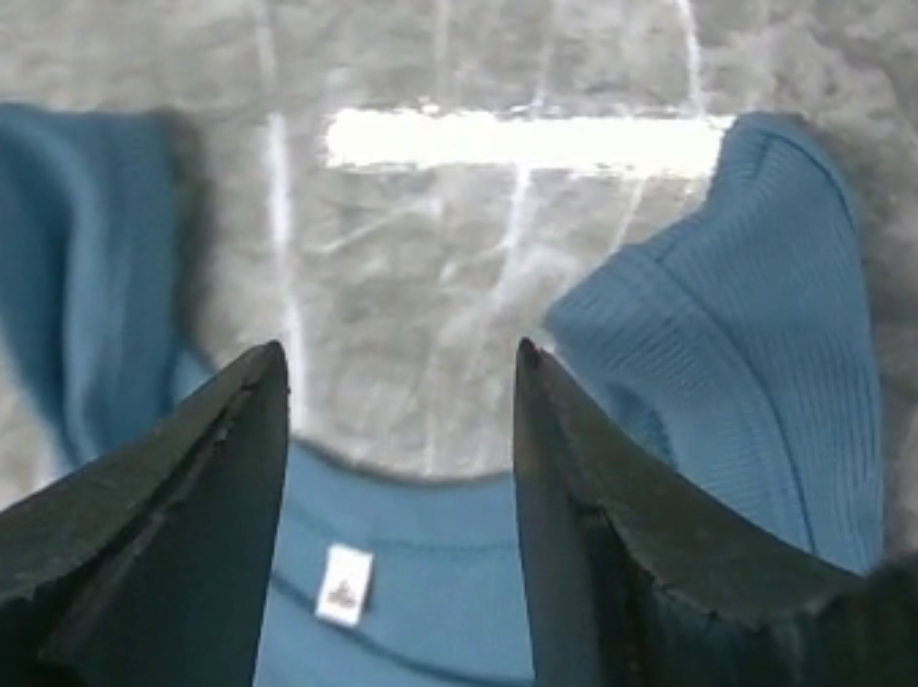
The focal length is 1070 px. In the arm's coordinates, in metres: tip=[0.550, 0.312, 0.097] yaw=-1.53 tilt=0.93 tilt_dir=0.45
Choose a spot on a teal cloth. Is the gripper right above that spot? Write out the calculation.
Teal cloth: pixel (718, 332)
Spot straight below the gripper: (563, 321)
Offset right in the picture ≈ 0.031 m
Offset up in the picture ≈ 0.001 m
Picture right, in the arm's axes = (cos(yaw), sin(yaw)) = (cos(-1.53), sin(-1.53)) = (0.041, -0.999)
Picture up, in the arm's axes = (-sin(yaw), cos(yaw)) = (0.999, 0.041)
Move = offset right * picture right + offset up * picture up = 0.031 * (0.041, -0.999) + 0.001 * (0.999, 0.041) = (0.002, -0.031) m
Target = tip + move = (0.550, 0.312) + (0.002, -0.031) = (0.552, 0.281) m
Length of the move = sqrt(0.002^2 + (-0.031)^2) = 0.031 m
Lined up (within 0.02 m)? 0.031 >= 0.02, so no
